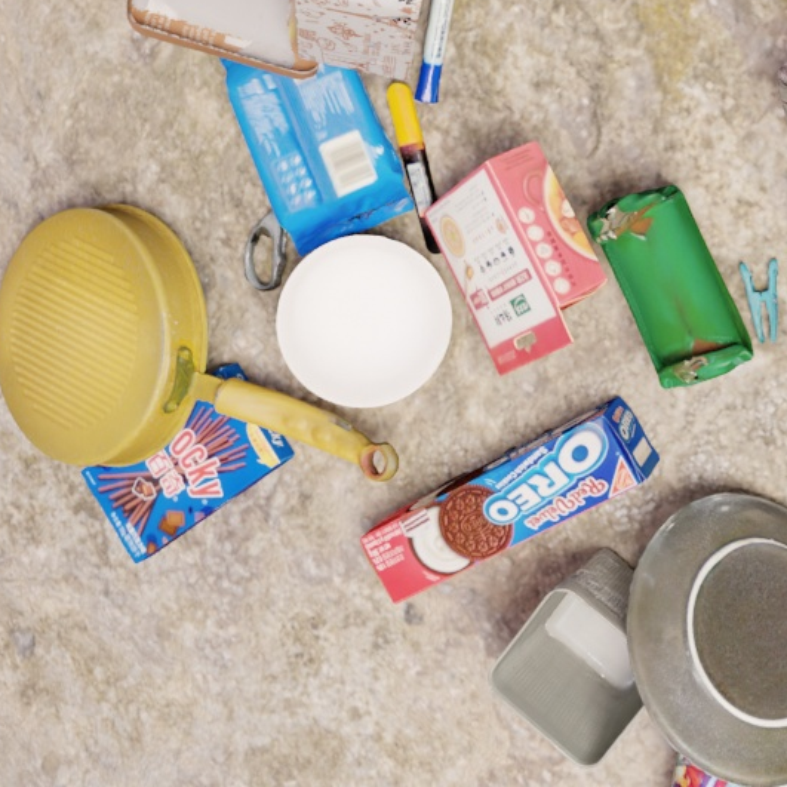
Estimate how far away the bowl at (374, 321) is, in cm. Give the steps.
Edges: (275, 321), (452, 321)
Actual span across the view ≈ 12.3 cm
Span in pixels = 452 - 275 = 177 px
Focal length ≈ 1360 px
Depth = focal length · actual span / span in pixels = 1360 · 12.3 / 177 = 94.5 cm
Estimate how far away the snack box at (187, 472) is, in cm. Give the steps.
Edges: (118, 537), (286, 437)
Actual span across the view ≈ 14.8 cm
Span in pixels = √((286 - 118)² + (537 - 437)²) = 196 px
Depth = focal length · actual span / span in pixels = 1360 · 14.8 / 196 = 102.7 cm
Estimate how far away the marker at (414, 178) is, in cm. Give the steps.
Edges: (396, 81), (434, 254)
Actual span across the view ≈ 12.5 cm
Span in pixels = √((434 - 396)² + (254 - 81)²) = 177 px
Depth = focal length · actual span / span in pixels = 1360 · 12.5 / 177 = 96.0 cm
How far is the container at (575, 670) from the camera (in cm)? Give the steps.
Edges: (632, 568), (519, 713)
Actual span across the view ≈ 12.1 cm
Span in pixels = √((632 - 519)² + (713 - 568)²) = 184 px
Depth = focal length · actual span / span in pixels = 1360 · 12.1 / 184 = 89.4 cm
